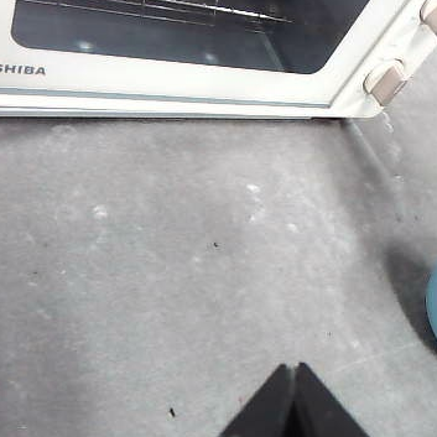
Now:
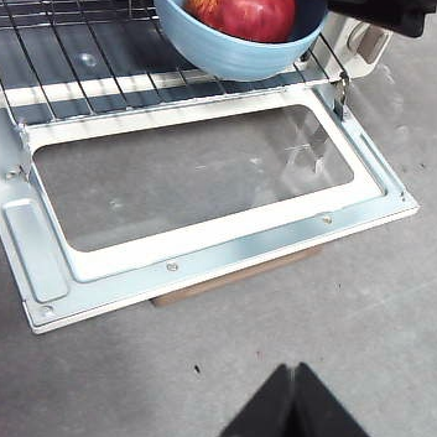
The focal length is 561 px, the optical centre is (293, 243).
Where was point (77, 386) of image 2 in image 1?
[31, 420]
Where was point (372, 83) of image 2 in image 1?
[371, 127]
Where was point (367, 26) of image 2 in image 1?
[388, 67]
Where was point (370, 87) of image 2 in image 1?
[370, 131]
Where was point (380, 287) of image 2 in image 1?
[370, 341]
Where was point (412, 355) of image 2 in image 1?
[398, 420]
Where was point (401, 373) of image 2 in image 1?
out of view
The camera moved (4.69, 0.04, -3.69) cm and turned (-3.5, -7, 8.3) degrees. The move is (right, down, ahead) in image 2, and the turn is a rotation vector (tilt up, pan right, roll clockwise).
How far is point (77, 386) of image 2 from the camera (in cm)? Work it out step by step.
In image 1: (31, 420)
Lens distortion: small
Corrected for the turn = (31, 420) rotated by (3.5, 7, -8.3) degrees = (138, 405)
Shift in x = 138 - 77 = 61 px
Pixels from centre = 138 - 293 = -155 px
Depth = (focal length · move right - pixels from centre · move ahead) / shift = (561 · 4.69 - (-155) · (-3.69)) / 61 = (2631.09 - 571.95) / 61 = 2059.14 / 61 = 33.8 cm
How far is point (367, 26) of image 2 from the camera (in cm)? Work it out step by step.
In image 1: (388, 67)
Lens distortion: small
Corrected for the turn = (388, 67) rotated by (3.5, 7, -8.3) degrees = (432, 6)
Shift in x = 432 - 367 = 65 px
Pixels from centre = 432 - 293 = 139 px
Depth = (focal length · move right - pixels from centre · move ahead) / shift = (561 · 4.69 - 139 · (-3.69)) / 65 = (2631.09 - (-512.91)) / 65 = 3144 / 65 = 48.4 cm
